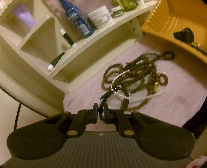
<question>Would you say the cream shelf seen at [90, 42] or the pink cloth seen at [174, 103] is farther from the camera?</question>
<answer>The cream shelf.</answer>
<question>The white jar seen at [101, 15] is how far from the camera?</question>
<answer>Roughly 8.8 inches.</answer>
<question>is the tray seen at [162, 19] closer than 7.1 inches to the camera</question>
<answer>No.</answer>
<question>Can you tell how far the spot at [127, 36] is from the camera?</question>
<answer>Roughly 13.7 inches.</answer>
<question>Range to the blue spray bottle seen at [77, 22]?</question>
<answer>Roughly 8.8 inches.</answer>
